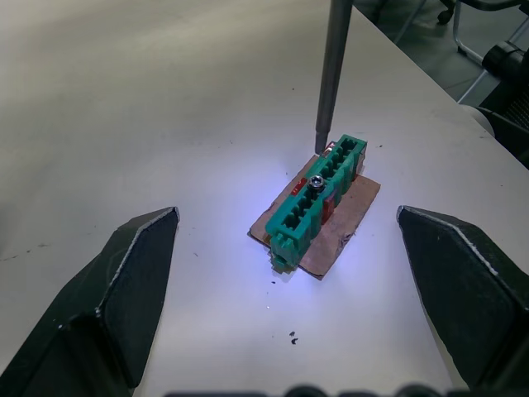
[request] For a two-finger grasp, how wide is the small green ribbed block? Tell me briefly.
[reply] About 1.4cm.
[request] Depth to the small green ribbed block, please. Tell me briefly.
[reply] About 9.8cm.
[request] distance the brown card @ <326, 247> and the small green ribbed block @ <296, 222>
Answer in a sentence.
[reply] My estimate is 1.3cm.
